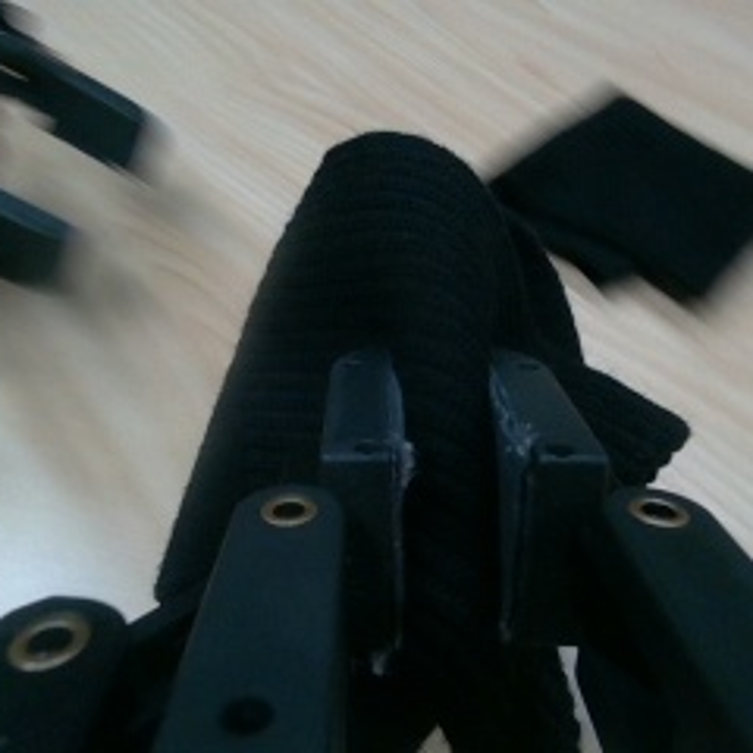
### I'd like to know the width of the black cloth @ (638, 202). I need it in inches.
3.4 inches.

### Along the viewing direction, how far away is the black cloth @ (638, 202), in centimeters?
25.7 centimeters.

